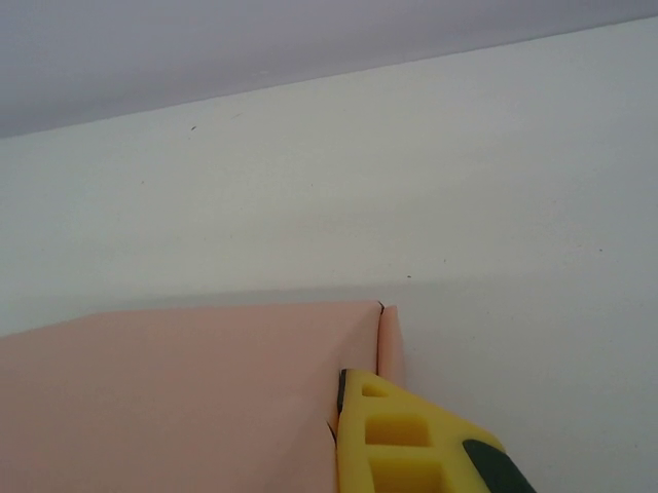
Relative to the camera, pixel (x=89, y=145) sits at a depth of 41 centimeters.
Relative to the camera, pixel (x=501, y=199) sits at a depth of 24 centimeters.
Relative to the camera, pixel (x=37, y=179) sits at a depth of 39 centimeters.
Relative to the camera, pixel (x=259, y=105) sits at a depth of 38 centimeters.
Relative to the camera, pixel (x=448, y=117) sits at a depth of 30 centimeters.
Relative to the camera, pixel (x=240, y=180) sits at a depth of 31 centimeters.
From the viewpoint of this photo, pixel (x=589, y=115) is 26 centimeters away.
